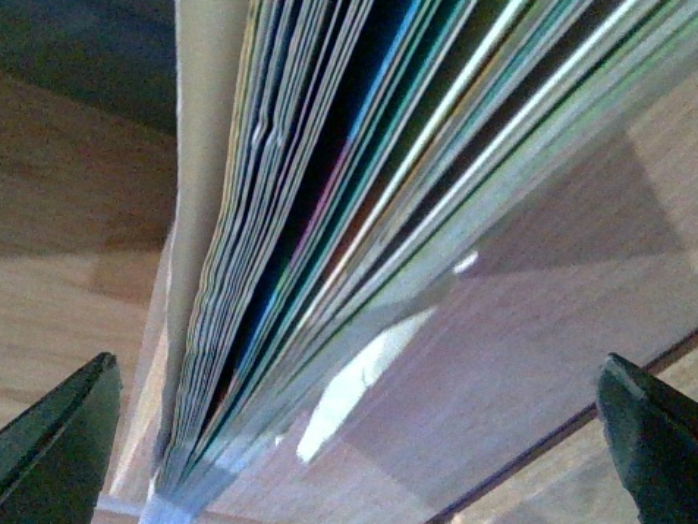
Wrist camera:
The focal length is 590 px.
1. Which is further off, the surface at [436, 517] or the surface at [346, 496]?
Options: the surface at [346, 496] | the surface at [436, 517]
the surface at [436, 517]
2. Can you estimate how far the surface at [436, 517] is from the surface at [685, 148]?
Options: 95.4cm | 24.0cm | 47.9cm | 12.1cm
24.0cm
3. Give me the depth of the surface at [522, 436].
Options: 24.2cm | 49.1cm
24.2cm
4. Can you estimate how far the surface at [72, 515] is from the surface at [62, 307]?
Options: 25.4cm | 15.4cm
25.4cm
5. Are the camera and the surface at [62, 307] separated by more than 60cm?
Options: Yes | No
No
6. The surface at [13, 194] — depth?
Options: 34.6cm | 23.8cm
34.6cm
7. Depth to the surface at [685, 148], please.
Options: 14.9cm | 8.9cm | 5.4cm | 24.8cm
14.9cm
